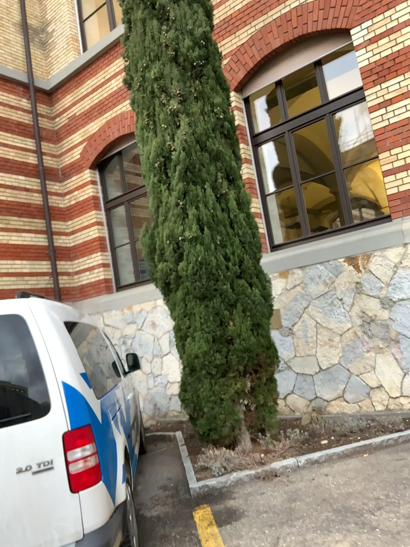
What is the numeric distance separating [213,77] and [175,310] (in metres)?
2.51

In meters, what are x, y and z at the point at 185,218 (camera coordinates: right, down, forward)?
(-0.18, -0.49, 4.56)

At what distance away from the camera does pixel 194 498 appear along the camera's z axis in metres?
3.85

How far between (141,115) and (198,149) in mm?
837

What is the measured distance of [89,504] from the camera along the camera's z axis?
2.31 meters

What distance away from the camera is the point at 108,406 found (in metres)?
3.06

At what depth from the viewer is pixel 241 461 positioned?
431 centimetres

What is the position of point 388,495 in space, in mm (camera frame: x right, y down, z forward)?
(1318, 1627, 3266)

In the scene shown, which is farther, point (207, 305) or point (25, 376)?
point (207, 305)

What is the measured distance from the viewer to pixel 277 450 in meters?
4.41

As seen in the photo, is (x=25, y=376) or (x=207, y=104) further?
(x=207, y=104)

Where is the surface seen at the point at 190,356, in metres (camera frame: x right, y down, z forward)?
(-0.14, 0.90, 4.62)

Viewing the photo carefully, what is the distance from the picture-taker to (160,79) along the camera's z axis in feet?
16.0

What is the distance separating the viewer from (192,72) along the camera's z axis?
16.0 ft

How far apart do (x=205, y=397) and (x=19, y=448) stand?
246 cm

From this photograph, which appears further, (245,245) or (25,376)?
(245,245)

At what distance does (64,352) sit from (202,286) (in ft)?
6.82

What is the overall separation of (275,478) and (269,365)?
1120 mm

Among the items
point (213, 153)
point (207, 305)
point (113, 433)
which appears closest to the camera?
point (113, 433)

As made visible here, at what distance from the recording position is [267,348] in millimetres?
4625

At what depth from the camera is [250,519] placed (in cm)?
327

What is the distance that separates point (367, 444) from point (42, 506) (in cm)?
314

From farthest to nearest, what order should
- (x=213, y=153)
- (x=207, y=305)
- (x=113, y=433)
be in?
(x=213, y=153) > (x=207, y=305) > (x=113, y=433)
